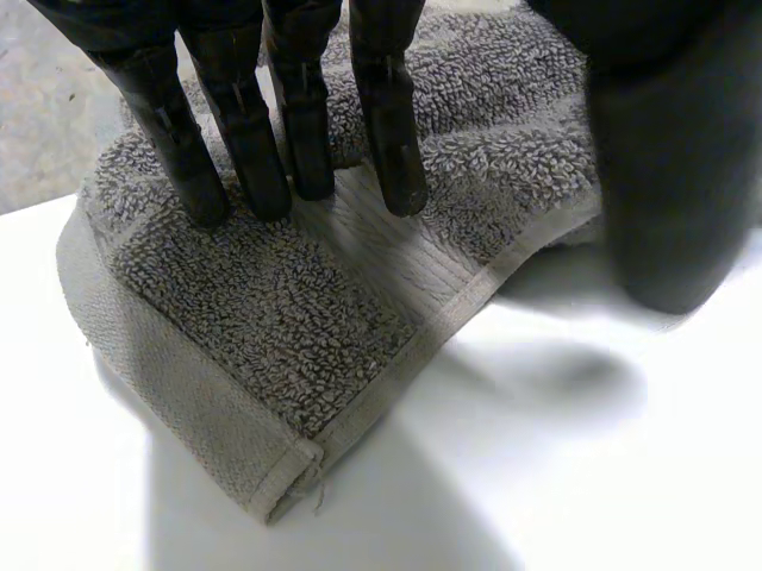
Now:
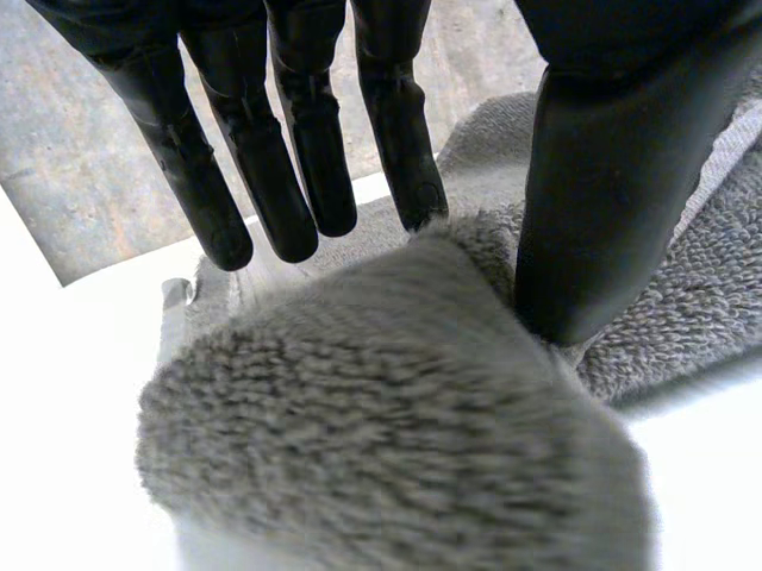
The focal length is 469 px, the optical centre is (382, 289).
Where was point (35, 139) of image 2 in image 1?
out of view
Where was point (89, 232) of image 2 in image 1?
out of view
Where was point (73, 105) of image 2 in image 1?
out of view
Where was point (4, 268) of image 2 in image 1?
out of view
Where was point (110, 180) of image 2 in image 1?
out of view
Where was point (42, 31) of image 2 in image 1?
out of view
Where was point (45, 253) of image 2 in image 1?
out of view
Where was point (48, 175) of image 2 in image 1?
out of view
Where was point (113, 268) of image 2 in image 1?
out of view
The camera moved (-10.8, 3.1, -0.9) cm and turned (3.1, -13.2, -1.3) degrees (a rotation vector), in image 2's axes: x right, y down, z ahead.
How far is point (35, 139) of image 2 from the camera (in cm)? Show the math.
In image 1: out of view, so can't triangulate
Estimated depth: about 54.0 cm
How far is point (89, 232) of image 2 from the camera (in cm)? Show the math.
In image 1: out of view, so can't triangulate
Estimated depth: about 58.5 cm
